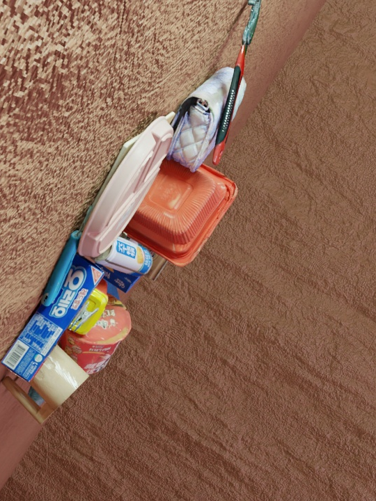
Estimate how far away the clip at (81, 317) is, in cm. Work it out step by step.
Edges: (96, 304), (75, 332)
Real size ≈ 5.4 cm
Size in the image = √((96 − 75)² + (332 − 304)²) = 35 px
Focal length ≈ 640 px
Depth = focal length × real size ÷ size in the image = 640 × 5.4 ÷ 35 = 98.7 cm
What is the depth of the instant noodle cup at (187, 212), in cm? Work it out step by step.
Edges: (209, 166), (155, 253)
Real size ≈ 17.7 cm
Size in the image = √((209 − 155)² + (253 − 166)²) = 102 px
Depth = focal length × real size ÷ size in the image = 640 × 17.7 ÷ 102 = 111.1 cm
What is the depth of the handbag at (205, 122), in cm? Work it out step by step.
Edges: (233, 68), (175, 161)
Real size ≈ 18.7 cm
Size in the image = √((233 − 175)² + (161 − 68)²) = 110 px
Depth = focal length × real size ÷ size in the image = 640 × 18.7 ÷ 110 = 108.8 cm
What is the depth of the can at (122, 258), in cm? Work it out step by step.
Edges: (95, 257), (147, 272)
Real size ≈ 9.1 cm
Size in the image = √((147 − 95)² + (272 − 257)²) = 54 px
Depth = focal length × real size ÷ size in the image = 640 × 9.1 ÷ 54 = 107.9 cm
